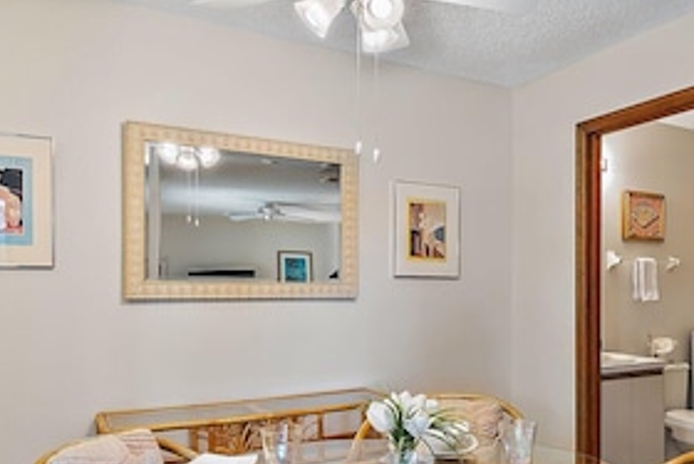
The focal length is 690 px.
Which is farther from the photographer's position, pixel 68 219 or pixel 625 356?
pixel 625 356

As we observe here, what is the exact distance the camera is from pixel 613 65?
346 cm

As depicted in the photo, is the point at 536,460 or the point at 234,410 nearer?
the point at 536,460

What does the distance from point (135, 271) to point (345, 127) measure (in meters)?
1.28

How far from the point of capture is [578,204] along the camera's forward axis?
3.65 m

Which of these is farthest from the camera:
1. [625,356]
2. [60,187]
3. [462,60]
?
[625,356]

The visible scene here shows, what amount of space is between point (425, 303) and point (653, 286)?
6.37 feet

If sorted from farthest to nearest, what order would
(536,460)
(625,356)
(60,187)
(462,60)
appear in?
(625,356) > (462,60) > (60,187) > (536,460)

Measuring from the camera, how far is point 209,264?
3.37m

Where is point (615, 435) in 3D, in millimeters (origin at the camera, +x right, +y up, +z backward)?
(1605, -1213, -3825)

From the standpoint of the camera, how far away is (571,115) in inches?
147

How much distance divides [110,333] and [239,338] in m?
0.56

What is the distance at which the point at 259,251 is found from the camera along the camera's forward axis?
11.4ft

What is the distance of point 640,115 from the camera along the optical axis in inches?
130

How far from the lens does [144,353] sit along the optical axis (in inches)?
127

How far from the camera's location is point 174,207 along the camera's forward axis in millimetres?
3331

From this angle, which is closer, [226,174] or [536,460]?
[536,460]

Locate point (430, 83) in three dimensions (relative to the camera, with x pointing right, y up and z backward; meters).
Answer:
(0.50, 0.83, -3.97)

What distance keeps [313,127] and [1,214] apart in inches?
56.1

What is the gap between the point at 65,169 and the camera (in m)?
3.17

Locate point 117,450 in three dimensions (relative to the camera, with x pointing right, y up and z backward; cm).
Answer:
(-64, -63, -208)

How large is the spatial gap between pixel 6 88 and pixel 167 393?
1.41 metres

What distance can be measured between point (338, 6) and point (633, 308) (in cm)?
336
